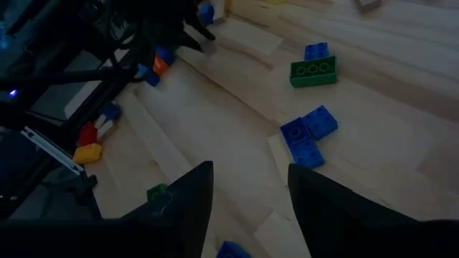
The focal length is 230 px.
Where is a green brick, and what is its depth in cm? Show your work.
Location: (313, 72)
Opposite edges: (290, 76), (336, 69)
Size in the image = sqrt((336 - 290)**2 + (76 - 69)**2) = 47 px
Actual size ~ 6.5 cm
Distance = focal length * actual size / size in the image = 230 * 6.5 / 47 = 31.8 cm
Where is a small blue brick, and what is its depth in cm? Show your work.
Location: (294, 130)
Opposite edges: (284, 137), (305, 127)
Size in the image = sqrt((305 - 284)**2 + (137 - 127)**2) = 23 px
Actual size ~ 3.0 cm
Distance = focal length * actual size / size in the image = 230 * 3.0 / 23 = 30.0 cm
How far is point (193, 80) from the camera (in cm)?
48.0
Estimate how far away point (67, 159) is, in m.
0.521
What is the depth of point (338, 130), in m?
0.304
